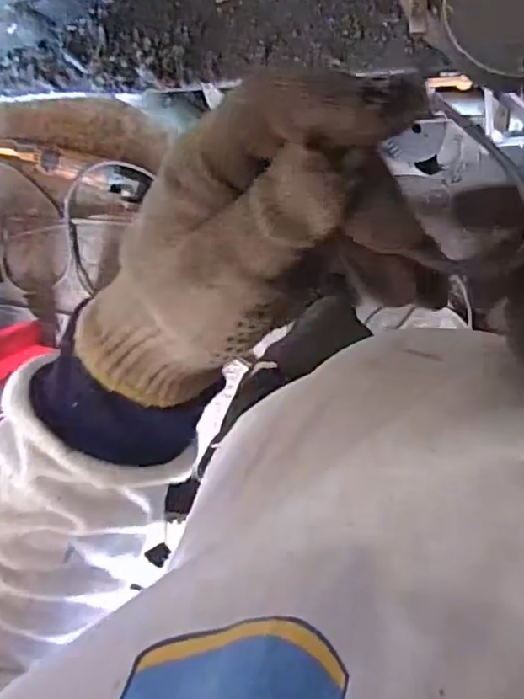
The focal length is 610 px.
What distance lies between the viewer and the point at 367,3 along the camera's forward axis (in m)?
0.34

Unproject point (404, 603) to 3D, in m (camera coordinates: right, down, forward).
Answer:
(0.050, 0.083, 0.217)

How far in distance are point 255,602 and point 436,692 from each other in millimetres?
64

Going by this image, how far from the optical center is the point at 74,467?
10.23 inches

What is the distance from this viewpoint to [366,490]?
9.78 inches

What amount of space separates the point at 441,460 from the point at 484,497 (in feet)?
0.07

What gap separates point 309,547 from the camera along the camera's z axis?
238 mm

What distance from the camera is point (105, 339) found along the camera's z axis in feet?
0.81

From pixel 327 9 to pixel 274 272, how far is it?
233mm

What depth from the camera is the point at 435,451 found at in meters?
0.25

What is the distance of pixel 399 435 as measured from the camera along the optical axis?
26.1cm

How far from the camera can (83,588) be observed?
0.30 m

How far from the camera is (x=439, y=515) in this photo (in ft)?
0.79

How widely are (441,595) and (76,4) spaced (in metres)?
0.38

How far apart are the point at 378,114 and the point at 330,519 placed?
0.15 metres

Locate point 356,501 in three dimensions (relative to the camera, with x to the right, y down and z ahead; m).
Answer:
(0.039, 0.057, 0.246)

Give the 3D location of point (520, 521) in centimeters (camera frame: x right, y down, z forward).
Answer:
(10.0, 6.4, 23.7)
